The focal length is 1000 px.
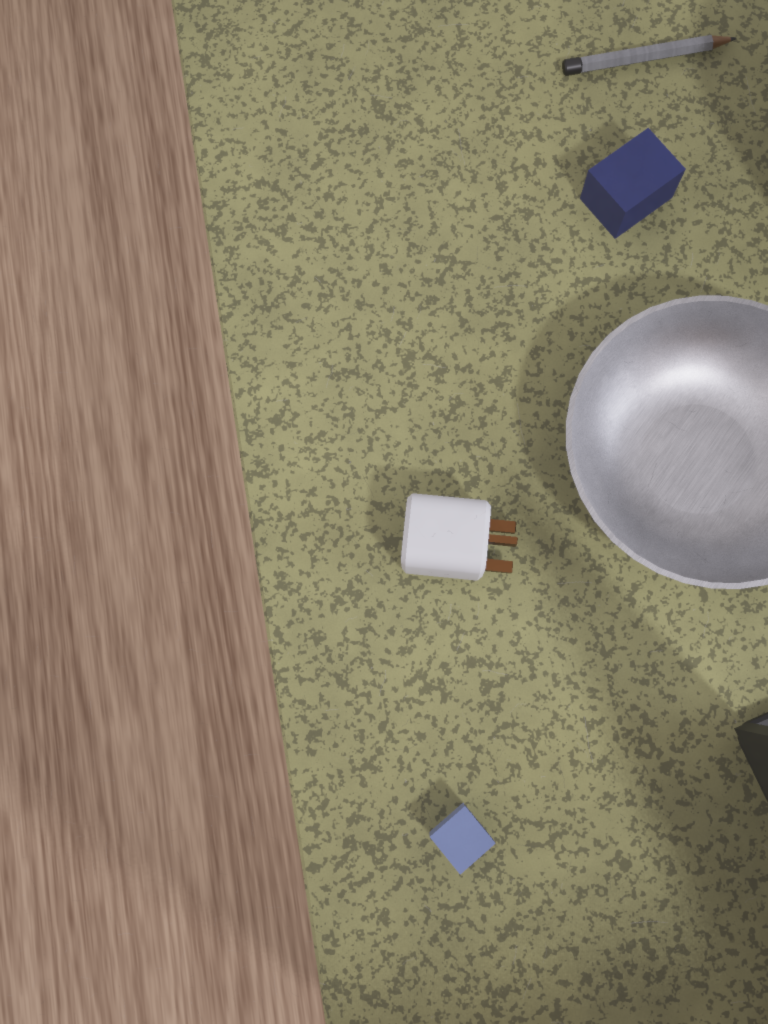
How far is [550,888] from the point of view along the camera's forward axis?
1.701 feet

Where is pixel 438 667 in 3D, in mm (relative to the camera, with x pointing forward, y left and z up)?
(544, -30, -84)

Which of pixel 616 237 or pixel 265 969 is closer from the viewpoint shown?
pixel 616 237

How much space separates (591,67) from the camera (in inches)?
23.94

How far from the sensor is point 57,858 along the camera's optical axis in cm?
135.6

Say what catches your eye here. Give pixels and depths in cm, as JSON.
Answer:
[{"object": "block", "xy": [461, 838], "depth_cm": 50.3}, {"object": "pencil", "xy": [643, 54], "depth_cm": 60.6}]

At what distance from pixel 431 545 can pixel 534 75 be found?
310 mm

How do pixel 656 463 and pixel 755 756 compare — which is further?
pixel 656 463

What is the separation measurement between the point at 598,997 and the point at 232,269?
0.447 m

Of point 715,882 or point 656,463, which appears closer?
point 715,882

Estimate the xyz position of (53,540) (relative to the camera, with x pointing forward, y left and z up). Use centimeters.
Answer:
(144.8, 47.8, -4.1)

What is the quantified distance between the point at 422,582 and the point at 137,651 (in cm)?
94.5

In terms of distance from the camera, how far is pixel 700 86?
24.01 inches

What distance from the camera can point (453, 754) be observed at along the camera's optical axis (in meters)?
0.534

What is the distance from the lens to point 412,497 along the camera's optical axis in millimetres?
523

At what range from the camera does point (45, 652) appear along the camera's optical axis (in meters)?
1.415

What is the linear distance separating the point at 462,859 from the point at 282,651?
144mm

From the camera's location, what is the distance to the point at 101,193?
1.560 meters
